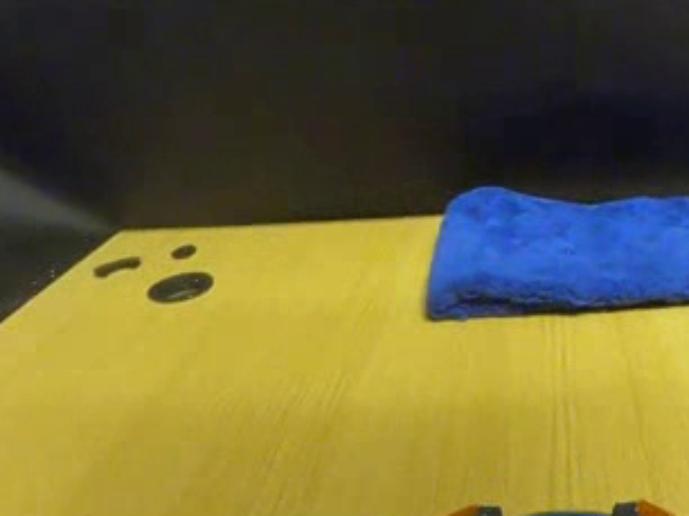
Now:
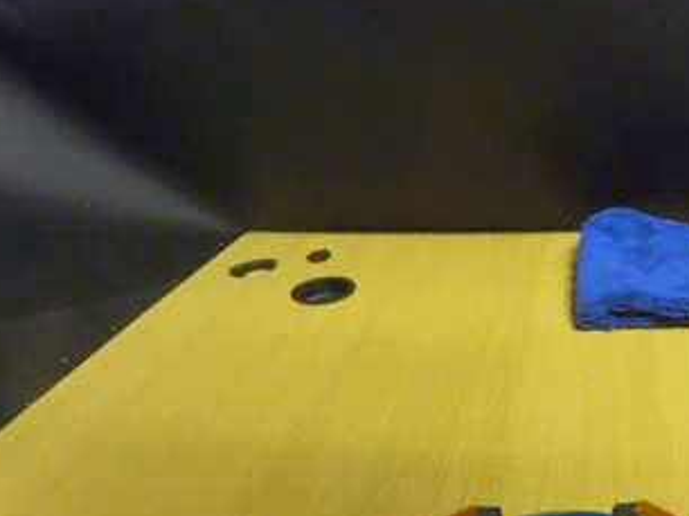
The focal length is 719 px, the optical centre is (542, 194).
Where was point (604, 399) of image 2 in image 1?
[452, 396]
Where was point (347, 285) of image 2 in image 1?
[206, 280]
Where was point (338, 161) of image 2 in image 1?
[194, 152]
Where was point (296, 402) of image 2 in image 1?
[135, 407]
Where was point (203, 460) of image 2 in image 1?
[41, 470]
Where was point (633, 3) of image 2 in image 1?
out of view
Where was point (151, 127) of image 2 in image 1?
[13, 128]
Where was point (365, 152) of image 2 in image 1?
[219, 141]
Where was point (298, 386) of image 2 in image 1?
[140, 390]
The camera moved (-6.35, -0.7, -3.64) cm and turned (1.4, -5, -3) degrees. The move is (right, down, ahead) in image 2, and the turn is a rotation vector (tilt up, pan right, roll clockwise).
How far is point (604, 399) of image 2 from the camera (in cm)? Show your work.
In image 1: (452, 396)
Lens distortion: too large to triangulate
Depth by eye ≈ 41.7 cm
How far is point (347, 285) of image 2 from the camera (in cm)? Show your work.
In image 1: (206, 280)
Lens distortion: too large to triangulate
Depth by eye ≈ 59.2 cm
